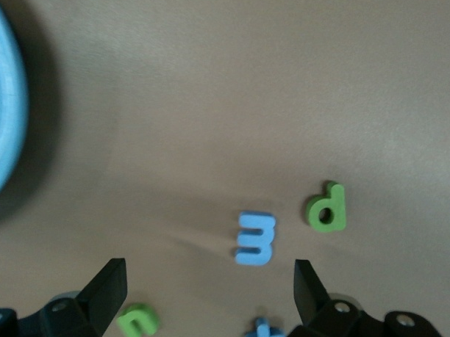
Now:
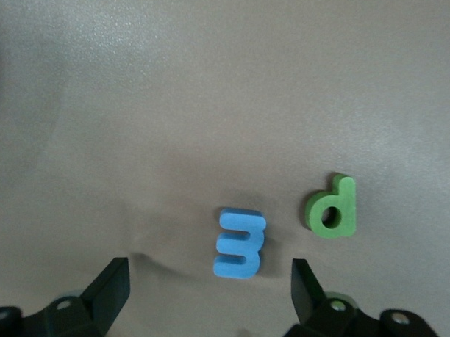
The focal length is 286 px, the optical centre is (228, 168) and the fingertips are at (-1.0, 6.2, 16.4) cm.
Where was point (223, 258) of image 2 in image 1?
[243, 250]
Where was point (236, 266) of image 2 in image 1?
[253, 256]
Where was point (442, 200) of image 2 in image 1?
[416, 199]
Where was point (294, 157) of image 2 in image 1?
[295, 169]
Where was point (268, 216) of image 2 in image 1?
[276, 215]
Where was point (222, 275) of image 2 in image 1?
[243, 263]
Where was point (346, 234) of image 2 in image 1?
[339, 229]
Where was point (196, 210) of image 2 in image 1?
[220, 212]
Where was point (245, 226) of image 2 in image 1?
[259, 225]
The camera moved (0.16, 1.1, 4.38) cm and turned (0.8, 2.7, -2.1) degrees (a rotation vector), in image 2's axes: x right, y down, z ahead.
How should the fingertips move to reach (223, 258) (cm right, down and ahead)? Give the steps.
In image 1: (243, 250)
Lens distortion: small
Corrected for the turn = (243, 250) rotated by (-0.8, -2.7, 2.1) degrees = (226, 254)
Shift in y = 254 - 258 = -4 px, too small to triangulate
Depth by eye ≈ 15.5 cm
Right of the camera = (x - centre x) × depth / focal length = (223 - 228) × 15.5 / 286 = -0.3 cm
Down from the camera = (y - centre y) × depth / focal length = (258 - 168) × 15.5 / 286 = 4.9 cm
From the fingertips = (right, down, depth) - fingertips = (-0.3, 4.9, 15.5) - (-1.0, 6.2, 16.4) = (0.7, -1.3, -0.9) cm
Between the fingers? maybe
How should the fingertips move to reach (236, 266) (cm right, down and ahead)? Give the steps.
In image 1: (253, 256)
Lens distortion: small
Corrected for the turn = (253, 256) rotated by (-0.8, -2.7, 2.1) degrees = (236, 261)
Shift in y = 261 - 266 = -5 px, too small to triangulate
Depth by eye ≈ 15.2 cm
Right of the camera = (x - centre x) × depth / focal length = (236 - 228) × 15.2 / 286 = 0.4 cm
Down from the camera = (y - centre y) × depth / focal length = (266 - 168) × 15.2 / 286 = 5.2 cm
From the fingertips = (right, down, depth) - fingertips = (0.4, 5.2, 15.2) - (-1.0, 6.2, 16.4) = (1.4, -1.0, -1.2) cm
Between the fingers? maybe
